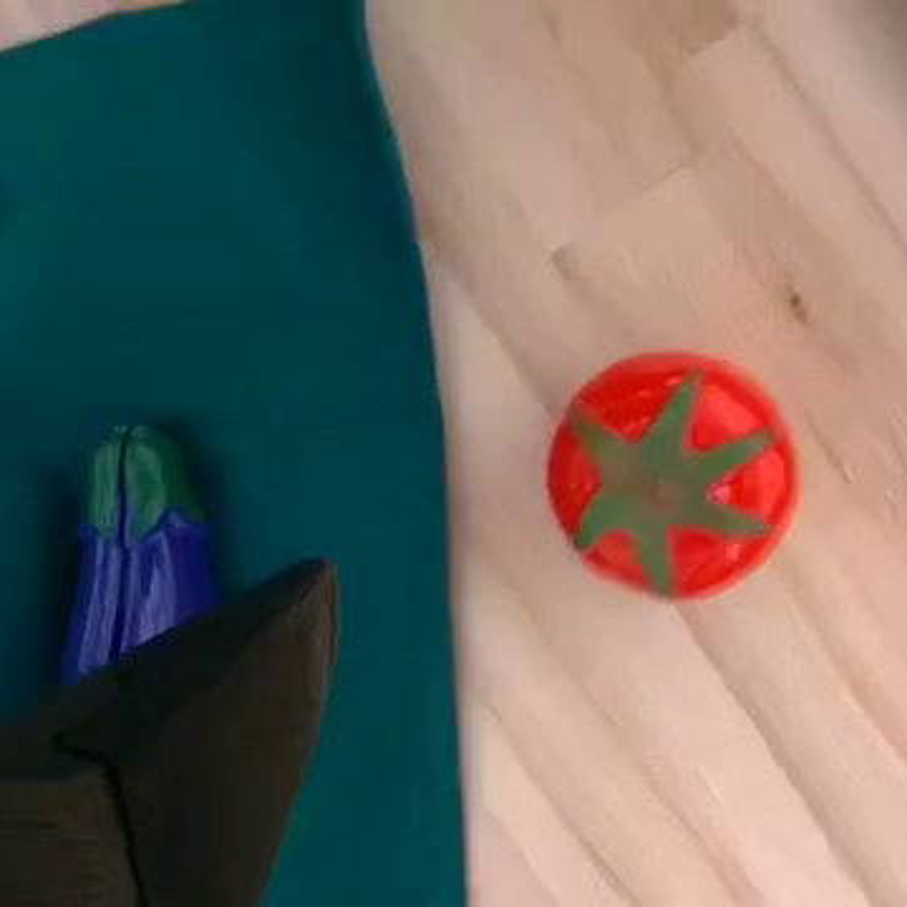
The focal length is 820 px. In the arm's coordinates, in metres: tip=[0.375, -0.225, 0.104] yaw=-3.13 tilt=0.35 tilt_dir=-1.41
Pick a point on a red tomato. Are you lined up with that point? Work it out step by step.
Red tomato: at (673, 474)
Where the gripper would land: (623, 549)
Offset right in the picture: about 0.010 m
Offset up in the picture: about 0.015 m
Picture right, in the arm's axes = (cos(yaw), sin(yaw)) = (cos(-3.13), sin(-3.13)) = (-1.000, -0.012)
Picture up, in the arm's axes = (-sin(yaw), cos(yaw)) = (0.012, -1.000)
Move = offset right * picture right + offset up * picture up = 0.010 * (-1.000, -0.012) + 0.015 * (0.012, -1.000) = (-0.010, -0.015) m
Target = tip + move = (0.375, -0.225) + (-0.010, -0.015) = (0.365, -0.240) m
Distance to move = sqrt((-0.010)^2 + (-0.015)^2) = 0.018 m
Lined up (within 0.02 m)? 0.018 < 0.02, so yes
